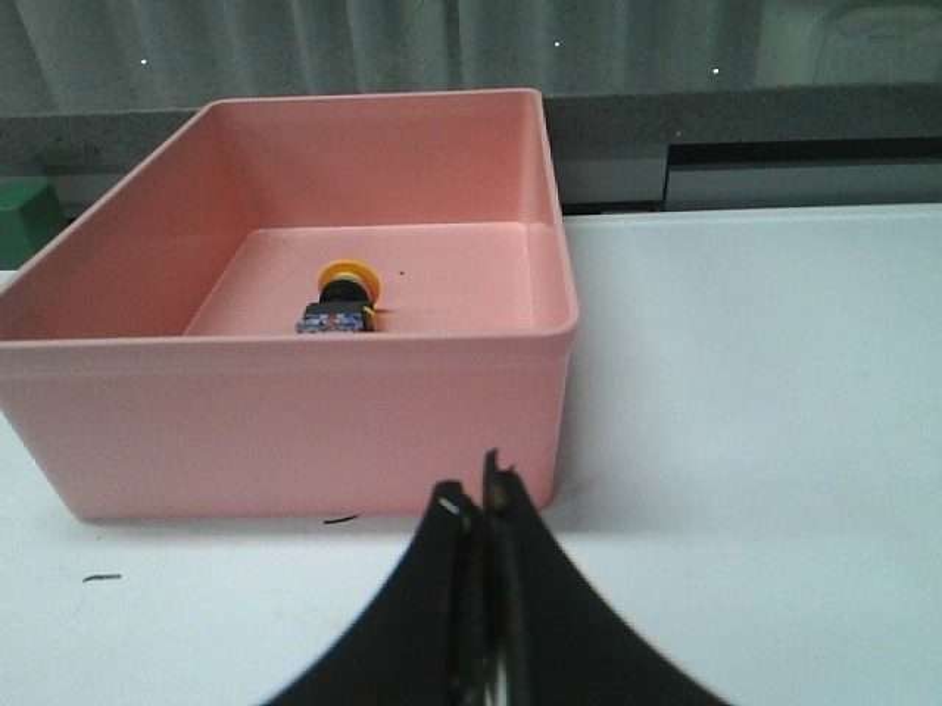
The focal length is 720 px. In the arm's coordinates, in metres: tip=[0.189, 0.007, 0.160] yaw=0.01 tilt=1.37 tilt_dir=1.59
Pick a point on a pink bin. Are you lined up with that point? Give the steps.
Pink bin: at (165, 393)
Spot straight below the gripper: below the image
Offset right in the image ≈ -0.125 m
Offset up in the image ≈ 0.142 m
Image right, in the arm's axes = (cos(yaw), sin(yaw)) = (cos(0.01), sin(0.01)) = (1.000, 0.010)
Image up, in the arm's axes = (-sin(yaw), cos(yaw)) = (-0.010, 1.000)
Move = offset right * image right + offset up * image up = -0.125 * (1.000, 0.010) + 0.142 * (-0.010, 1.000) = (-0.126, 0.141) m
New position = tip + move = (0.189, 0.007) + (-0.126, 0.141) = (0.063, 0.148) m
Distance to move = sqrt((-0.126)^2 + 0.141^2) = 0.189 m
Lined up (within 0.02 m)? 0.189 >= 0.02, so no
